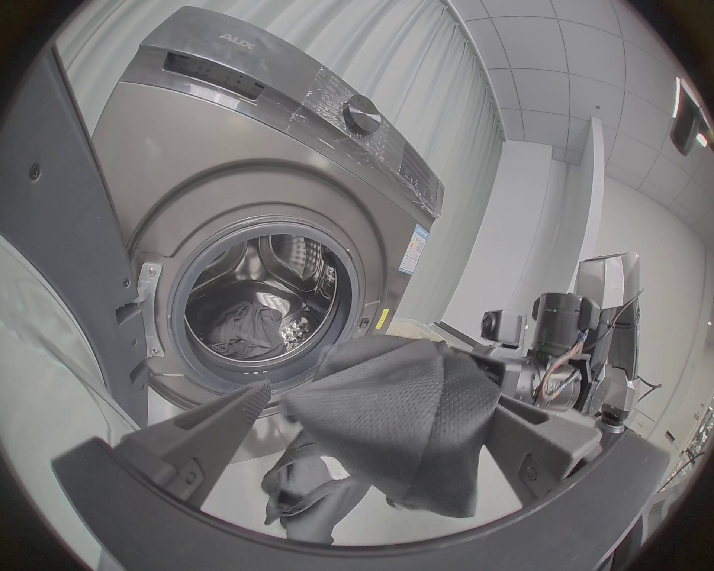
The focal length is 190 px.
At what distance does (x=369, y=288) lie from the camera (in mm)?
411

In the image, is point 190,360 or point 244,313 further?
point 244,313

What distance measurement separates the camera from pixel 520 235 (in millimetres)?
1906

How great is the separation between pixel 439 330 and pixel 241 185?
248.6 cm

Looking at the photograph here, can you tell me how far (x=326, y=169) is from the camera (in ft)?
0.781

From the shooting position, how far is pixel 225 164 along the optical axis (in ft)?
0.542

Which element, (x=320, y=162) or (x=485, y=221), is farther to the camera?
(x=485, y=221)

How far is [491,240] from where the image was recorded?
2.106 m

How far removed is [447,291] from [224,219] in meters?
2.309

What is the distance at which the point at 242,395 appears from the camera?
75mm

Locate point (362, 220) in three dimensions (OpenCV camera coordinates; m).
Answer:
(0.008, -0.110, 0.322)

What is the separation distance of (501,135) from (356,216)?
3.305m

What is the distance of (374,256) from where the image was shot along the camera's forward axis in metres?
0.378

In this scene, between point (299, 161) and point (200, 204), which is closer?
point (200, 204)

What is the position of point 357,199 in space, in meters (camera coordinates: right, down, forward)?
(0.001, -0.135, 0.292)

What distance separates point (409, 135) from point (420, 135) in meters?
0.115

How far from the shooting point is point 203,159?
14.8cm

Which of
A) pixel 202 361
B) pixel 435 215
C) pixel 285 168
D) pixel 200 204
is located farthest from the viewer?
pixel 435 215

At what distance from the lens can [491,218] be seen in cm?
210.9

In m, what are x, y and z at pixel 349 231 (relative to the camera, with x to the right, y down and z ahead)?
(-0.014, -0.090, 0.319)

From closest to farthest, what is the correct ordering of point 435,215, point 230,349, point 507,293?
1. point 230,349
2. point 435,215
3. point 507,293

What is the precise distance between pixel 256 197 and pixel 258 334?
33.7cm

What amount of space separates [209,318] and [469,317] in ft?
8.375
